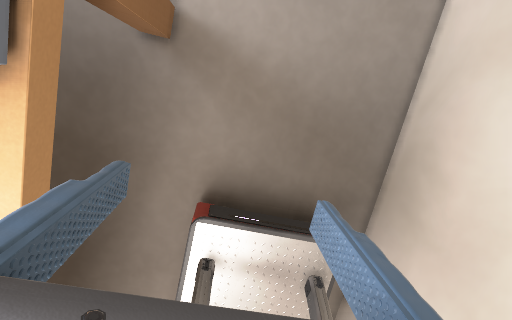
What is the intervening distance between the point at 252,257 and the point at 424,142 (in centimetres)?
69.0

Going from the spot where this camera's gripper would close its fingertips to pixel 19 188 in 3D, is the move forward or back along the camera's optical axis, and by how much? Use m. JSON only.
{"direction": "forward", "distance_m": 0.152}

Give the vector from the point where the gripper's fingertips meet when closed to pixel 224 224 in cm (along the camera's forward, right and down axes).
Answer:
(76.2, -8.1, 18.3)

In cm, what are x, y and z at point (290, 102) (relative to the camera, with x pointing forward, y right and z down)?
(107.5, 12.5, -20.8)

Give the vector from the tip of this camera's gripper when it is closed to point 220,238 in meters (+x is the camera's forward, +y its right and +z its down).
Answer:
(0.772, -0.095, 0.232)

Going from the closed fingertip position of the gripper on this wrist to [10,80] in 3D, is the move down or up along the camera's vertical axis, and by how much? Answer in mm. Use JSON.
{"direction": "up", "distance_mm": 114}

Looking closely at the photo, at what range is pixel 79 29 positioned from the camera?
963 mm

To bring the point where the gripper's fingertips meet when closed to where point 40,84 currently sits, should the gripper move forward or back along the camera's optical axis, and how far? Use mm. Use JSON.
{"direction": "forward", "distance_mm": 146}

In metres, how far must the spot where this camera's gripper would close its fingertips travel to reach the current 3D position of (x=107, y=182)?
0.076

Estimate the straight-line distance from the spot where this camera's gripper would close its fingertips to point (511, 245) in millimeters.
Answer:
743

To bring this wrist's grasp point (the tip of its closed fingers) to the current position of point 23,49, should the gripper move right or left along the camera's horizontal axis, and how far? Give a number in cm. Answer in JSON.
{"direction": "left", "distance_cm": 22.9}

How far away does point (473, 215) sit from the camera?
29.65 inches

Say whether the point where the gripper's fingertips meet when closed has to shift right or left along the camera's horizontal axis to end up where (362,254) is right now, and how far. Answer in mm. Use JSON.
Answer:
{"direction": "right", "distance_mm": 73}

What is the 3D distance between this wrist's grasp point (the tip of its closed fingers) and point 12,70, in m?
0.299

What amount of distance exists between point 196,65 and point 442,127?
0.818 m

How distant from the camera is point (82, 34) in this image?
967 mm

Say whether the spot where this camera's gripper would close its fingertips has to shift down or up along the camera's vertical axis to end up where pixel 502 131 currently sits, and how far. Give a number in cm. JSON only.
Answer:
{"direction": "up", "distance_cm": 9.5}

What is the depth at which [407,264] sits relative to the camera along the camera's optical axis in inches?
37.38

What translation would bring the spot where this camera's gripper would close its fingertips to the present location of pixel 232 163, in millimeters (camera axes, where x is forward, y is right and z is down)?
(909, -66, -13)

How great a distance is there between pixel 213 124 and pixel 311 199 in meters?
0.480
